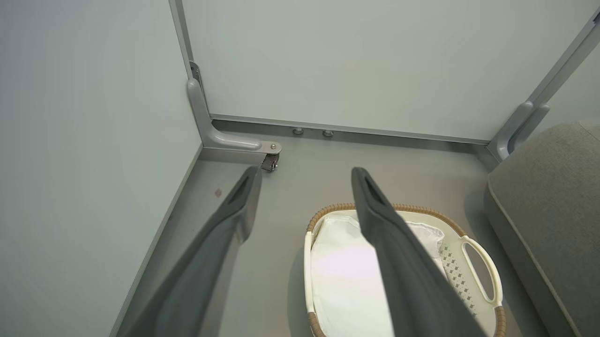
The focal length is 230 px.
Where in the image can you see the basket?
(473,253)

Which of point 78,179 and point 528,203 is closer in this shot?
point 78,179

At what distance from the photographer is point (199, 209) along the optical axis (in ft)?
1.839

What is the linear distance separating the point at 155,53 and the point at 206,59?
0.745ft

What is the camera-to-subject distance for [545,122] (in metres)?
0.711

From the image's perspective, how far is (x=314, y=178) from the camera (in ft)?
2.194

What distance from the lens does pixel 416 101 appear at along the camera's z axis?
0.664 metres

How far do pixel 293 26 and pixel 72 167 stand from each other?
48.7cm

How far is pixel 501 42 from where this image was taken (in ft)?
1.785

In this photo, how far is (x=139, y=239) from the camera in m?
0.367

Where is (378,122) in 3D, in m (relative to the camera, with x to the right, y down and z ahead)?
(0.237, -0.118, 0.718)

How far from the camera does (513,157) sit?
20.13 inches

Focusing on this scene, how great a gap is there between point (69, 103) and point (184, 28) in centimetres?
38.4

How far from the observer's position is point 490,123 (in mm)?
716

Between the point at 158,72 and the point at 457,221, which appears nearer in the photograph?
the point at 158,72

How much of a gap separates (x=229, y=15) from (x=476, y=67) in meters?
0.634

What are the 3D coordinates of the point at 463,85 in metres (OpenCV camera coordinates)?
(0.447, -0.206, 0.627)

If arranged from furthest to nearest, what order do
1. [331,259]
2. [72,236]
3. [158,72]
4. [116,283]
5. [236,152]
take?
[236,152]
[331,259]
[158,72]
[116,283]
[72,236]
